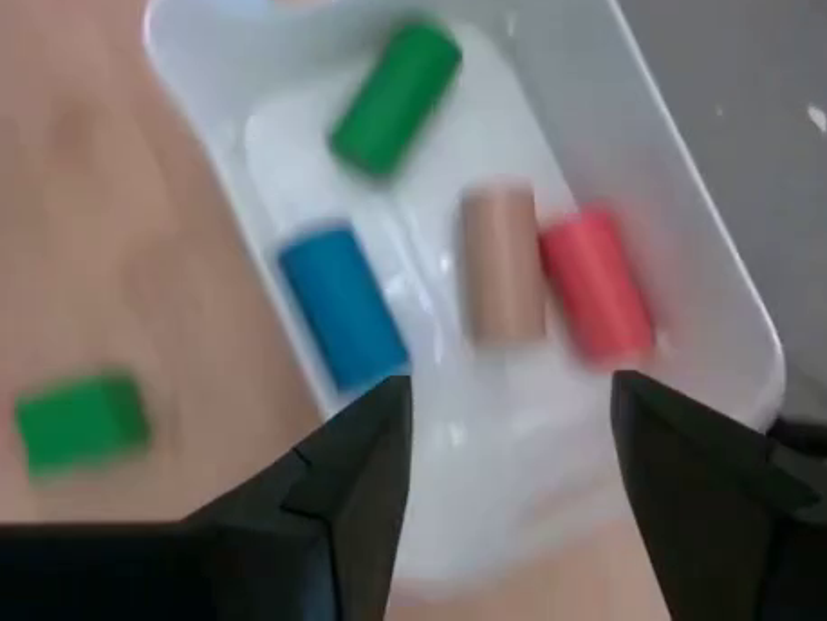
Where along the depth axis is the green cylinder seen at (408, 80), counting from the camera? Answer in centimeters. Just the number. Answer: 22.3
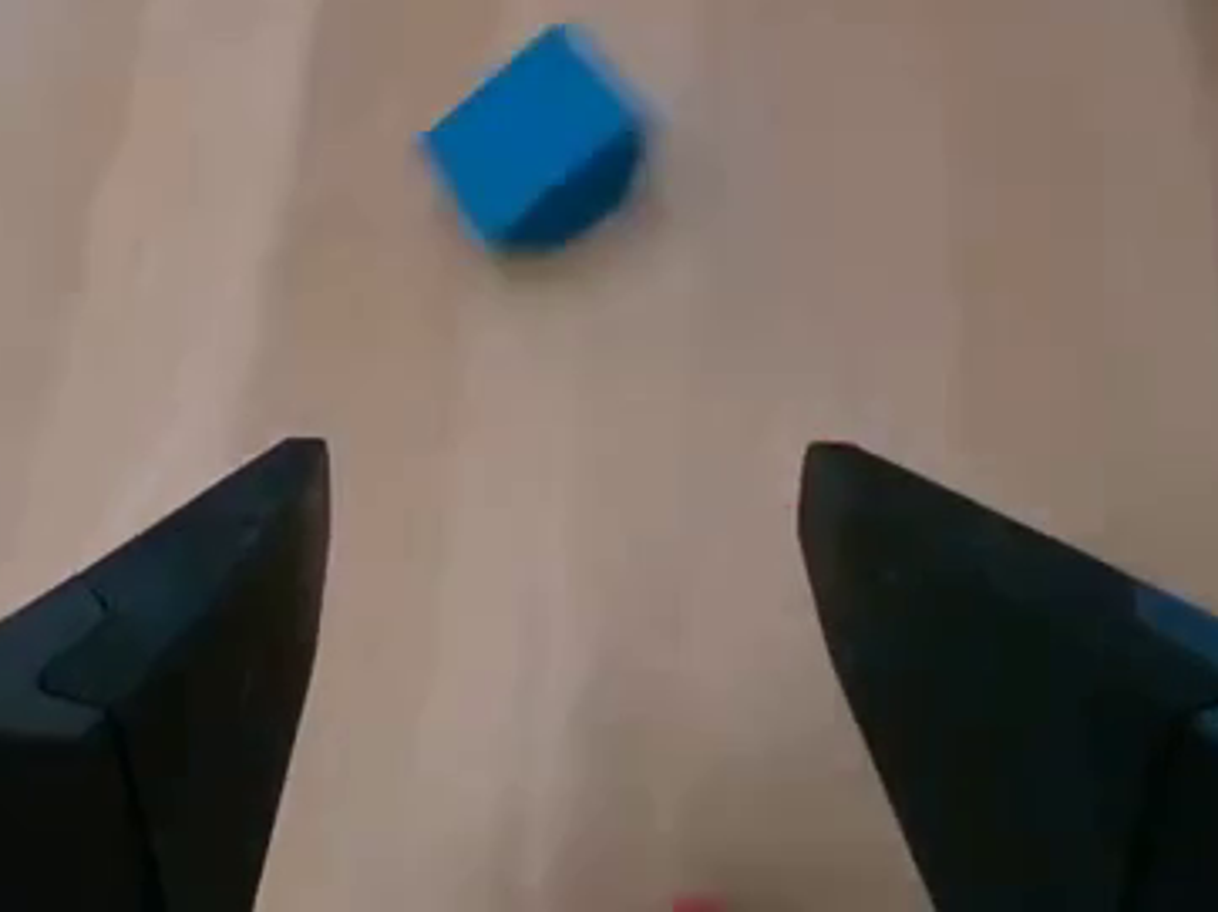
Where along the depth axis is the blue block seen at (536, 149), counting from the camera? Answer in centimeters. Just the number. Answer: 21.0
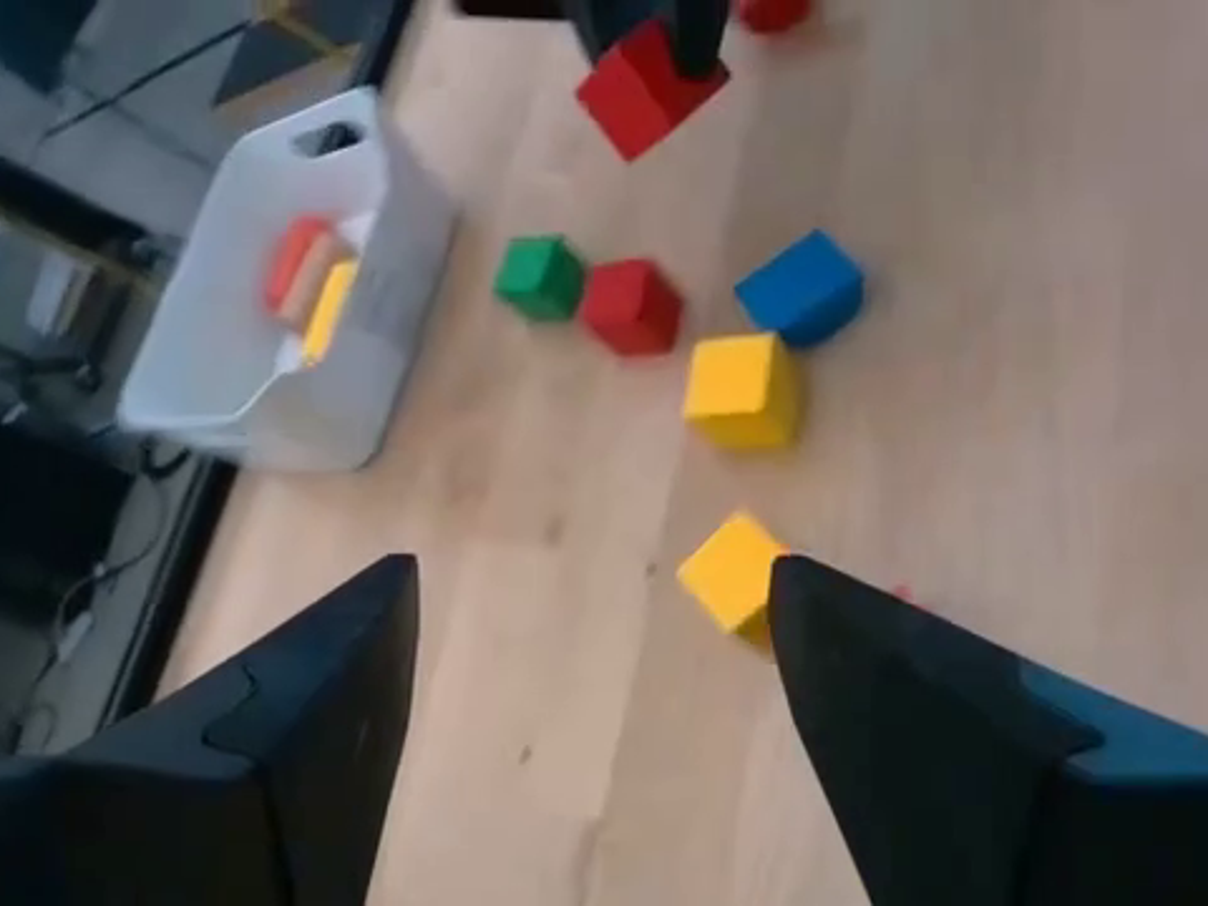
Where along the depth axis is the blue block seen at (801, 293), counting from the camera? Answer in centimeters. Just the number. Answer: 29.3
